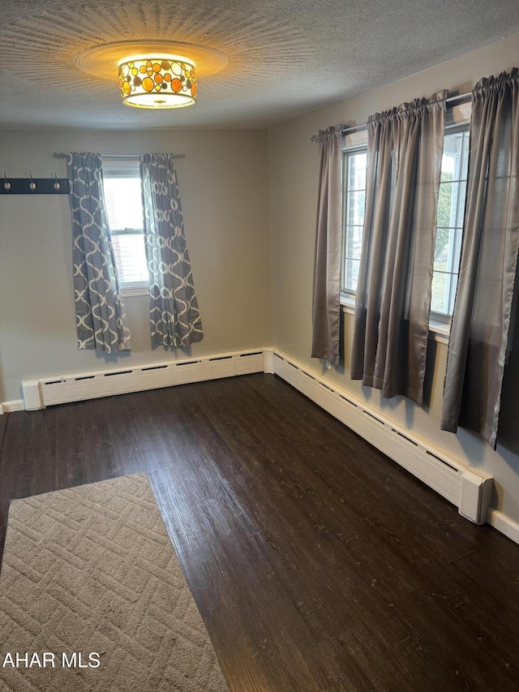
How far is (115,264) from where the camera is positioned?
4277 mm

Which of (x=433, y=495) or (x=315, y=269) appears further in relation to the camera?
(x=315, y=269)

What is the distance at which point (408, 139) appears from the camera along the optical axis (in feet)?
8.89

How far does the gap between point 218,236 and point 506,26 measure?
304 cm

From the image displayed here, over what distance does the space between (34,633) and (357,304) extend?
2.53 m

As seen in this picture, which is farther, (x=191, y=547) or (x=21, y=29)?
(x=191, y=547)

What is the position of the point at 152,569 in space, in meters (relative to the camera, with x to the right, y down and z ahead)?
(-0.52, 1.08, 2.35)

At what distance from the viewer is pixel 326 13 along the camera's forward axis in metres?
1.74

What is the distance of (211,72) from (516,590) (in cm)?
286

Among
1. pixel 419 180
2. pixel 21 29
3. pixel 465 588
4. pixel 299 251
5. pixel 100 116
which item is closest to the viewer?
pixel 21 29

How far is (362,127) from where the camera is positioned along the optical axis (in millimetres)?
3209

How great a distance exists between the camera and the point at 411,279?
2.84 meters

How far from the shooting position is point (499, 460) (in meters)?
2.50

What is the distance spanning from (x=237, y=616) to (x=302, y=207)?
10.4 feet

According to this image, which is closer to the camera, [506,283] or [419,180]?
[506,283]

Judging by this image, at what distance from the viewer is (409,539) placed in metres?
2.51

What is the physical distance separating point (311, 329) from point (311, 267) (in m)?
0.55

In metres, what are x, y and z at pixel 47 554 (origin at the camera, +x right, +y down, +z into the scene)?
(-1.09, 1.07, 2.47)

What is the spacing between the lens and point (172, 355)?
15.6ft

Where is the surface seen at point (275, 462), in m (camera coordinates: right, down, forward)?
(0.11, 0.79, 3.30)

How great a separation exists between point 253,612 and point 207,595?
232mm

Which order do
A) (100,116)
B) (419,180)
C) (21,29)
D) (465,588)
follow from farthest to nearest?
(100,116)
(419,180)
(465,588)
(21,29)

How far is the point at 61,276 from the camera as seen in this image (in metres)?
4.25
